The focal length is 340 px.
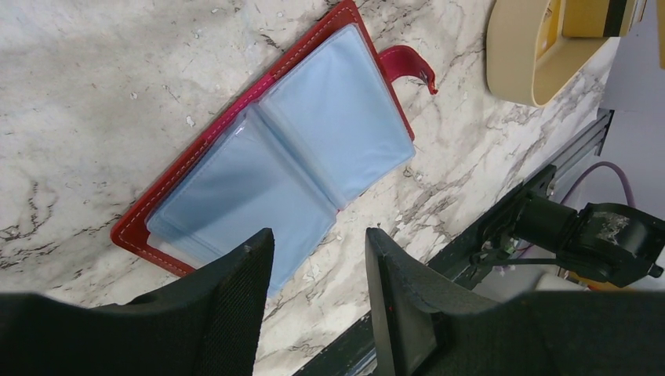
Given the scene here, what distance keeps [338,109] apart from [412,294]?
5.03 inches

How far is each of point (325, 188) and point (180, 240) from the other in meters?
0.084

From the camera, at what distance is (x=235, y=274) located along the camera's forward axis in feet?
0.297

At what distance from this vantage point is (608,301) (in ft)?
0.110

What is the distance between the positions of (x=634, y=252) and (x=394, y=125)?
32.6 centimetres

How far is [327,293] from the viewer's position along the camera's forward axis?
0.262 m

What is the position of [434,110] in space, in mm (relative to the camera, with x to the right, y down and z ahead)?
(76, -64, 263)

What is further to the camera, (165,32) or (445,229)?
(445,229)

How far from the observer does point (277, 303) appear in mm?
230

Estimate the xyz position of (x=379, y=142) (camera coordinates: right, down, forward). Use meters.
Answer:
(0.027, -0.030, 0.209)

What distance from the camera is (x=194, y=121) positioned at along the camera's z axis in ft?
0.493

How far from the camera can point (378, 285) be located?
0.103 metres

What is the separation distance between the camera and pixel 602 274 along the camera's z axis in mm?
366

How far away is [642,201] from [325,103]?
72.3 centimetres

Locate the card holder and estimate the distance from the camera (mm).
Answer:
[259,157], 164 mm

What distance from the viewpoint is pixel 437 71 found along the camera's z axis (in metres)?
0.248

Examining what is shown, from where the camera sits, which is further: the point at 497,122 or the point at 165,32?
the point at 497,122

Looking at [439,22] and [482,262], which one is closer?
[439,22]
